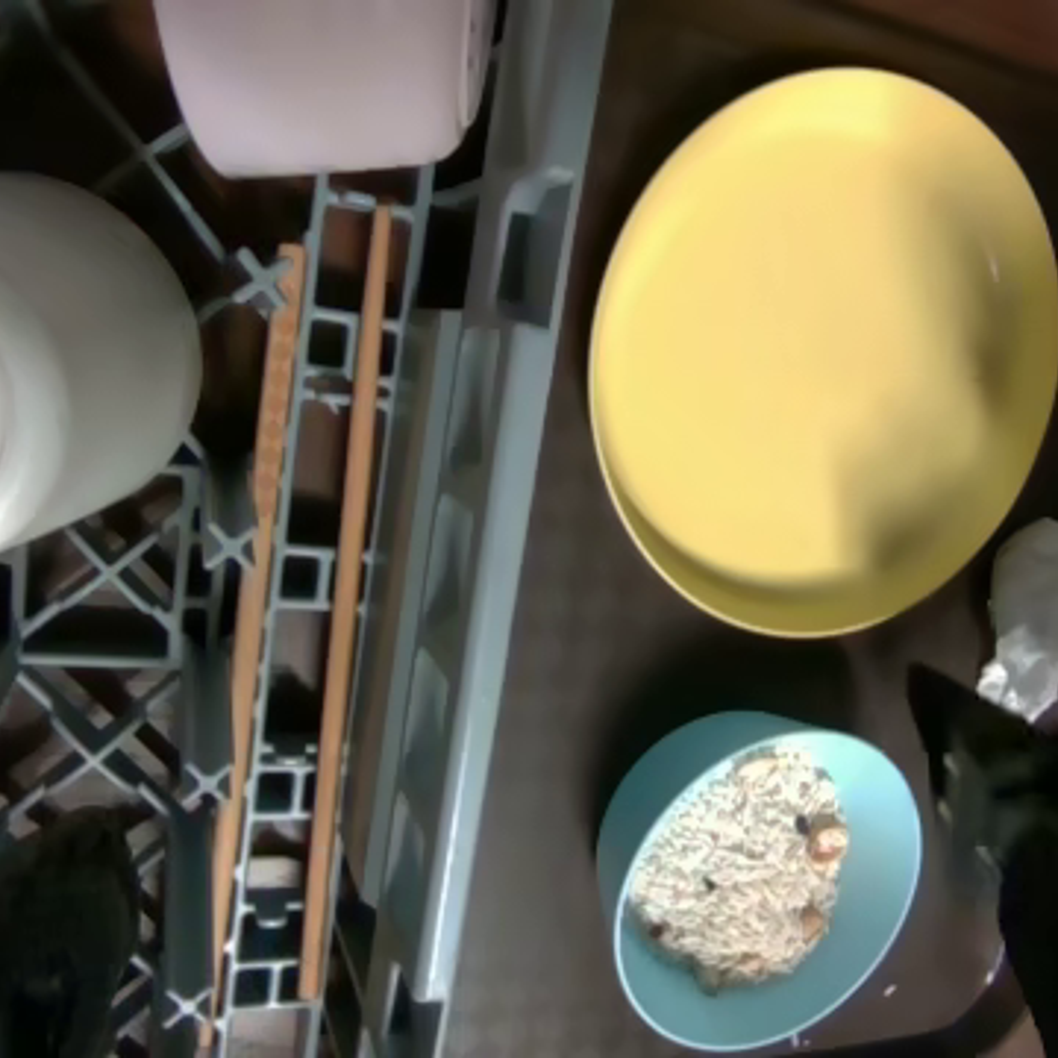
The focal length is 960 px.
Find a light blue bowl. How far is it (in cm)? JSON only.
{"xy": [718, 733], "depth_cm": 32.9}
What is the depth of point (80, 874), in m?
0.090
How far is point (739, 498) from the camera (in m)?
0.333
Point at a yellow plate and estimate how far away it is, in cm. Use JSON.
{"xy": [830, 321], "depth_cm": 32.8}
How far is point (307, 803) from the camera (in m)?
0.291
